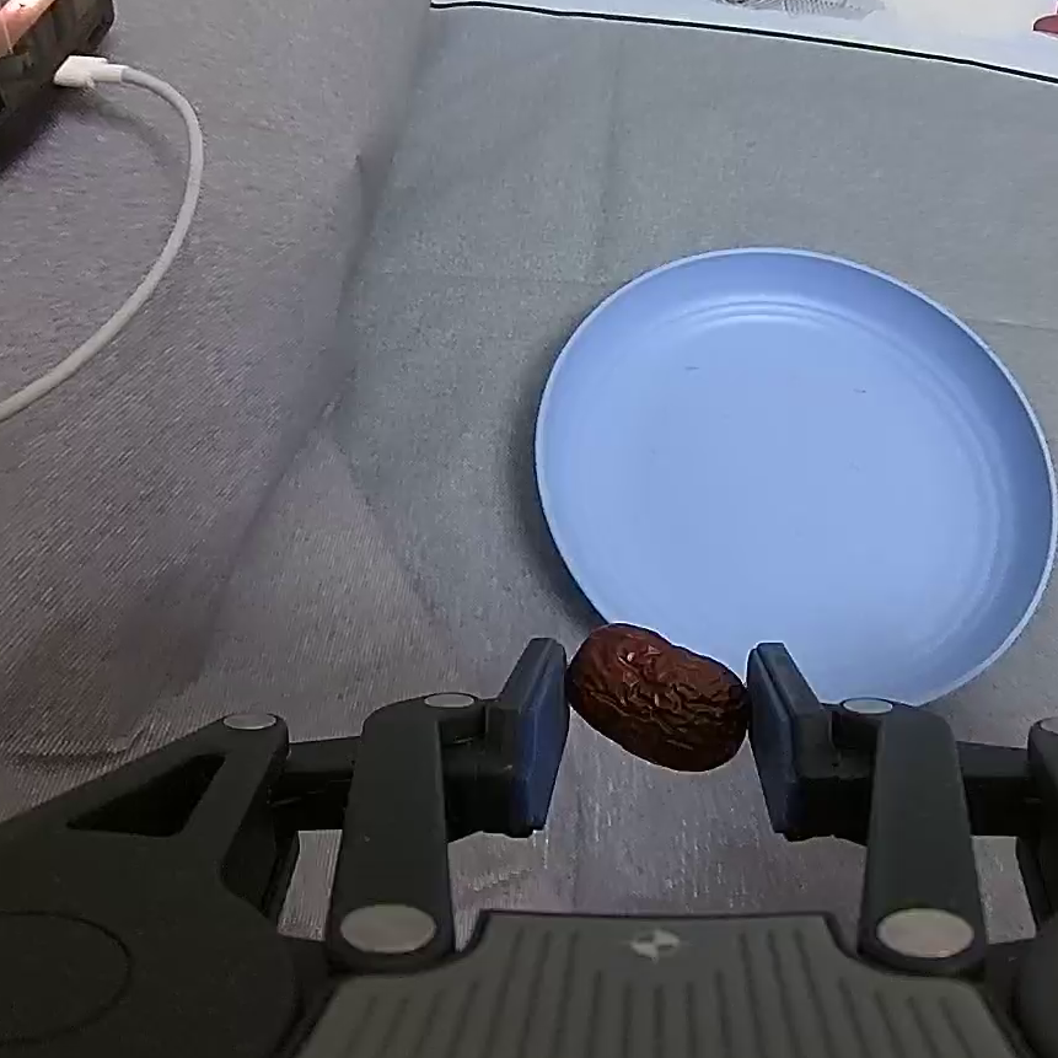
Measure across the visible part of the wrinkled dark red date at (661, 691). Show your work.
Real span ≈ 1.8 cm
Edges: (633, 752), (682, 649)
Apparent span = √((682 - 633)² + (752 - 649)²) = 114 px
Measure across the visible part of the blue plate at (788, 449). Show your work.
Real span ≈ 19.7 cm
Edges: (547, 382), (1053, 556)
Apparent span = √((1053 - 547)² + (556 - 382)²) = 535 px
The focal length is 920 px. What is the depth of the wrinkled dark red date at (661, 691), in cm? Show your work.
Depth = focal length · real span / apparent span = 920 · 1.8 / 114 = 14.5 cm
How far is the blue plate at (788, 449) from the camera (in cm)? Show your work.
Depth = focal length · real span / apparent span = 920 · 19.7 / 535 = 33.9 cm
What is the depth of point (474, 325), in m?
0.365
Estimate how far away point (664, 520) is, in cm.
32.5
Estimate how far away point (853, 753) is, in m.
0.106
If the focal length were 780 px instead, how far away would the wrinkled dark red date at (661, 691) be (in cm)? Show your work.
Depth = focal length · real span / apparent span = 780 · 1.8 / 114 = 12.3 cm
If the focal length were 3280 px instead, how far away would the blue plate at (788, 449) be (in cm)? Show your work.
Depth = focal length · real span / apparent span = 3280 · 19.7 / 535 = 120.8 cm
